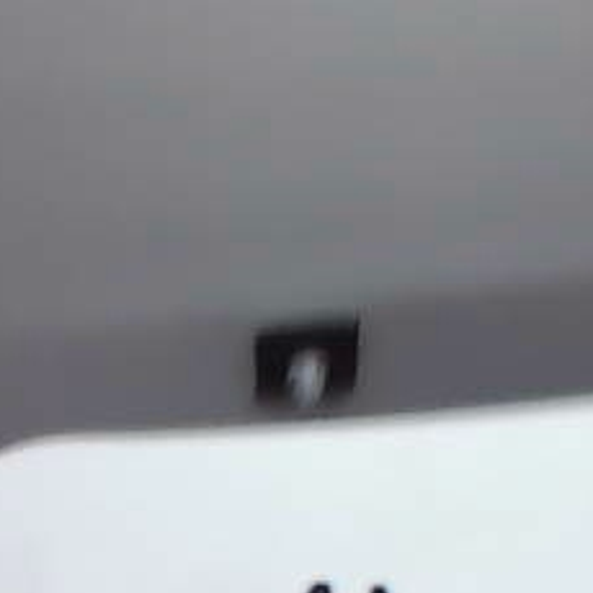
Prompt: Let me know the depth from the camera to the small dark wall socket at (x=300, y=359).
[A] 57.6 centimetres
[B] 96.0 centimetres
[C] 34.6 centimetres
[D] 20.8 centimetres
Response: [B]

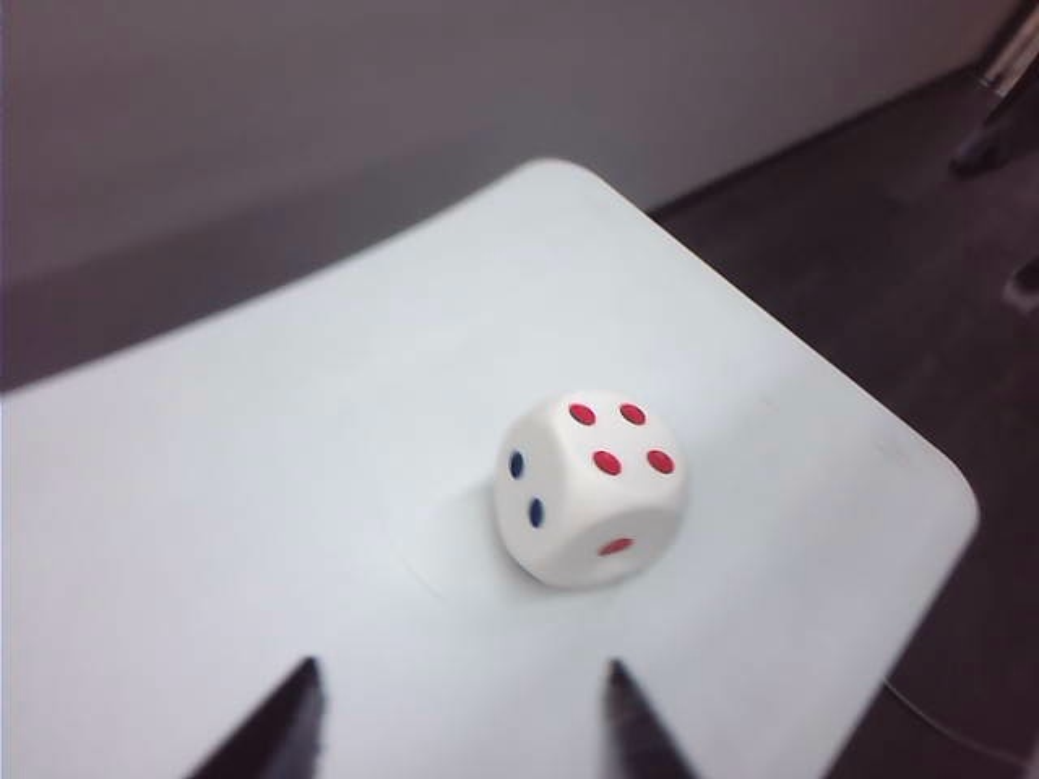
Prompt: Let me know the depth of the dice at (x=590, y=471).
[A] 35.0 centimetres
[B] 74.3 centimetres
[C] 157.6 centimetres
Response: [A]

